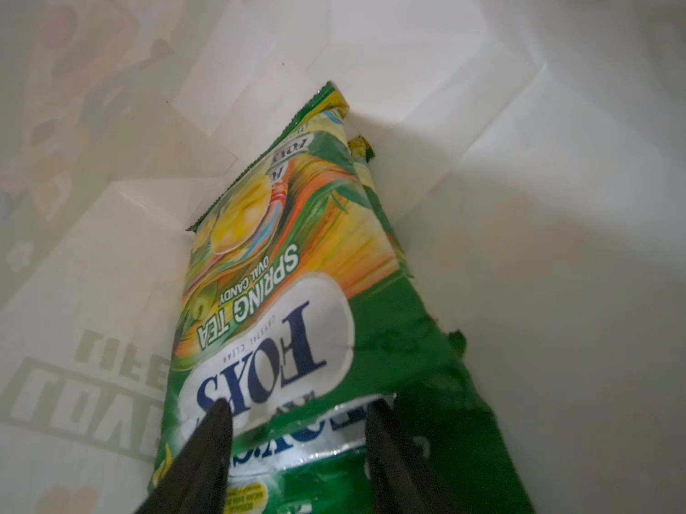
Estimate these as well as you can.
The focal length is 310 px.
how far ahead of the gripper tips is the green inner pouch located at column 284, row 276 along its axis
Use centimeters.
About 4.0 cm.

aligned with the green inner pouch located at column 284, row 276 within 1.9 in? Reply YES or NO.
YES.

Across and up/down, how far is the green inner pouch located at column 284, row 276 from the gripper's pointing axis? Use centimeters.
Left 0.4 cm; up 2.1 cm.

